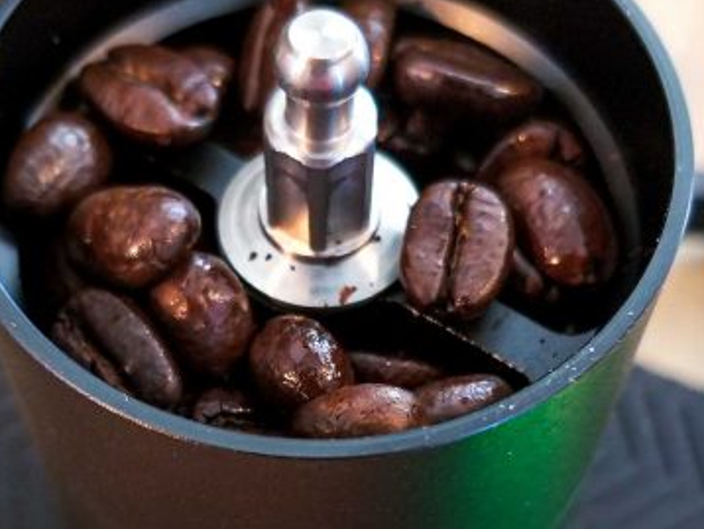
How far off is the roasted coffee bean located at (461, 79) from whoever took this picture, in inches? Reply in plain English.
The roasted coffee bean located at (461, 79) appears at a camera distance of 7.7 inches.
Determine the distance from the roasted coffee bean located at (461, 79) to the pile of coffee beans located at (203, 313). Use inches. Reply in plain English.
Between the roasted coffee bean located at (461, 79) and the pile of coffee beans located at (203, 313), the distance is 1.2 inches.
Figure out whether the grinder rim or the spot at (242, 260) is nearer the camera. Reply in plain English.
Between the spot at (242, 260) and the grinder rim, the one more in the foreground is the grinder rim.
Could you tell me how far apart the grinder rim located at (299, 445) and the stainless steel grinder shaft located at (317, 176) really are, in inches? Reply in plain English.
Between the grinder rim located at (299, 445) and the stainless steel grinder shaft located at (317, 176), the distance is 1.0 inches.
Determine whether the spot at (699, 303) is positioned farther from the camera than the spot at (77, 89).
Yep
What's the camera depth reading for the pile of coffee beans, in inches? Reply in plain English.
From the lens, the pile of coffee beans is about 7.3 inches away.
